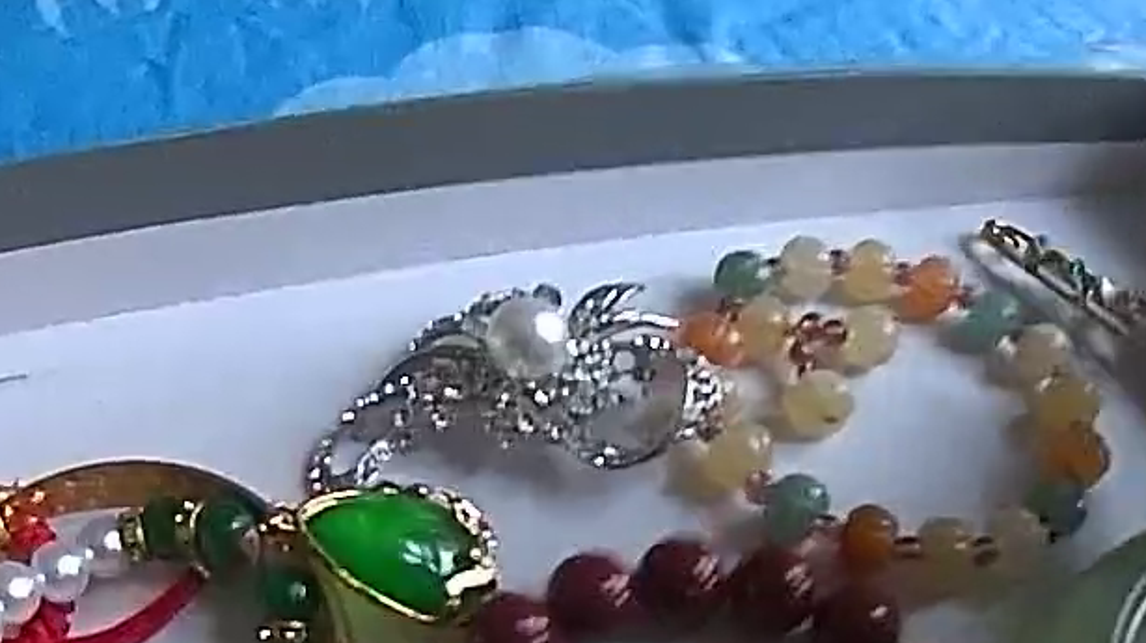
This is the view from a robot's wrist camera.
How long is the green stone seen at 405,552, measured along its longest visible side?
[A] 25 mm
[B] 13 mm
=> [A] 25 mm
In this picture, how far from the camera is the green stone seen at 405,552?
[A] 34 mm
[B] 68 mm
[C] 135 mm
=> [C] 135 mm
